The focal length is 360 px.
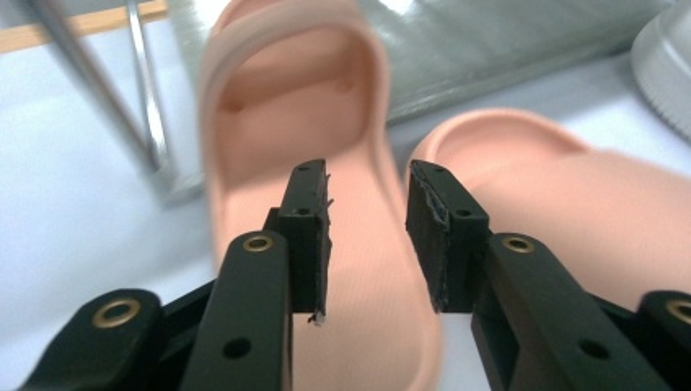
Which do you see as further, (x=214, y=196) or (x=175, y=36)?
(x=175, y=36)

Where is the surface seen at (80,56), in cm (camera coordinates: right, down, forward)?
(-9.6, -5.0, 12.7)

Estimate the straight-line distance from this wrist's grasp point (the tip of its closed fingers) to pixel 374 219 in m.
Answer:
0.084

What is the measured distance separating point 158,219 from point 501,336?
0.598 feet

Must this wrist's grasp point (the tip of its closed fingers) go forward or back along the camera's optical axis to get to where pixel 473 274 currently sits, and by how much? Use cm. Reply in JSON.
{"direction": "back", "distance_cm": 3.0}

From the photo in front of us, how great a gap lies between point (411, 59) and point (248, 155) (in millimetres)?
150

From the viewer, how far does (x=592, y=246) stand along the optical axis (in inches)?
4.56

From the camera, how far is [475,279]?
0.081 meters

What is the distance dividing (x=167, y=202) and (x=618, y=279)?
0.207 metres

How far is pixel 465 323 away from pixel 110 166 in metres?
0.220

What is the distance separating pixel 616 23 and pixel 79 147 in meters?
0.427

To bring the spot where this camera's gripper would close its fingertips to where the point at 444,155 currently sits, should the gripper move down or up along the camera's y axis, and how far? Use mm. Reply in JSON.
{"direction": "up", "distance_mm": 22}

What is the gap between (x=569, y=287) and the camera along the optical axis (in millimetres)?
61

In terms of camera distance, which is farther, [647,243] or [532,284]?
[647,243]

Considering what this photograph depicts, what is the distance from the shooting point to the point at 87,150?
0.222 meters

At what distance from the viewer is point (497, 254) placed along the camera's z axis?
71 millimetres

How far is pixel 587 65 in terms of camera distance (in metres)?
0.273

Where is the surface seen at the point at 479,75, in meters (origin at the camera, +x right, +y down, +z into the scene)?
(0.100, -0.089, 0.262)

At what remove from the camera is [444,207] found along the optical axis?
8.4cm

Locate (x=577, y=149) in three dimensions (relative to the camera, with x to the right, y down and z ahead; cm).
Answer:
(11.7, -2.4, 17.8)

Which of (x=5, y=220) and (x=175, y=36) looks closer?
(x=5, y=220)

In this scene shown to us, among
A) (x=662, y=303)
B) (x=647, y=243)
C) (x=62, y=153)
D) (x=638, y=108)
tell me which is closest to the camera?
(x=662, y=303)

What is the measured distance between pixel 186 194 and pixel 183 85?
10.2cm

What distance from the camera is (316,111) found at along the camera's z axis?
21.6 cm

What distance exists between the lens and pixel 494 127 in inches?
7.28

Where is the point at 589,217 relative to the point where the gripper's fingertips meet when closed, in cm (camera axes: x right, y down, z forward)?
(7.4, 0.6, 0.9)

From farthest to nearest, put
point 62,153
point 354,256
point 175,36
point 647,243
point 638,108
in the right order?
point 175,36
point 638,108
point 62,153
point 354,256
point 647,243
